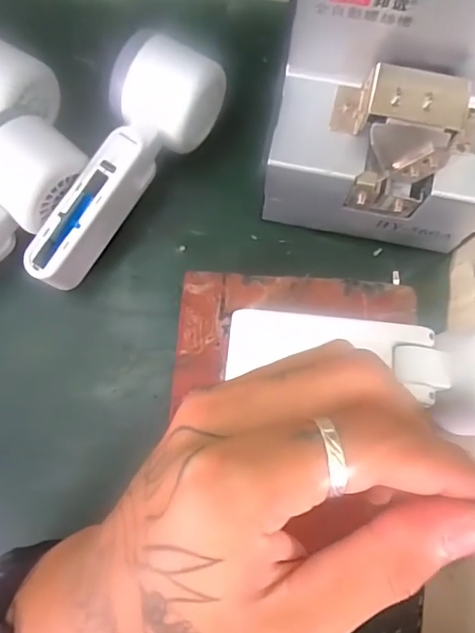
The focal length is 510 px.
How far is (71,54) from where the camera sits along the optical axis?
1.155ft

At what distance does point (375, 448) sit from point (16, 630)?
14.4 cm

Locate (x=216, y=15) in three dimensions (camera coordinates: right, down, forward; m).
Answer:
(-0.015, -0.212, 0.355)

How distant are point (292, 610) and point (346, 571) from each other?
18mm

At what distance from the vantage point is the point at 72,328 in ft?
1.095

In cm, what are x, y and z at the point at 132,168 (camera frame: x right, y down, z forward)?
(-6.3, -8.8, 30.3)

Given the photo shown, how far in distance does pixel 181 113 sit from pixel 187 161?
4.6 centimetres

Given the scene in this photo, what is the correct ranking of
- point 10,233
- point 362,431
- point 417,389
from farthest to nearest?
1. point 10,233
2. point 417,389
3. point 362,431

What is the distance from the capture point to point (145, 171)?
32.0cm

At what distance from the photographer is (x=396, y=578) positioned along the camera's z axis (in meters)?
0.139

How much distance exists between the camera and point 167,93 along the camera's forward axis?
0.294 meters

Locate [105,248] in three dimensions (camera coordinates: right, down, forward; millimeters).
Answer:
(-86, -44, 328)

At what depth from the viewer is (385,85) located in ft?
0.771

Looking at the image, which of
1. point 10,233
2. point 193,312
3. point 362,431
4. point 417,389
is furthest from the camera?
point 10,233

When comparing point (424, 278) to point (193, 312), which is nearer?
point (193, 312)

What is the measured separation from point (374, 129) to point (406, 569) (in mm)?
188

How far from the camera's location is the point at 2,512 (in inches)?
12.95

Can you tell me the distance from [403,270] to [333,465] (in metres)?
0.218

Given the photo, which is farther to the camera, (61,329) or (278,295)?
(61,329)

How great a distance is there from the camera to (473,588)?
0.285 meters

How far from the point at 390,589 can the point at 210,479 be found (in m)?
0.059

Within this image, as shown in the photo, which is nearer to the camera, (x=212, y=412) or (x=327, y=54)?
(x=212, y=412)

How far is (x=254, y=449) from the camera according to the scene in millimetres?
134
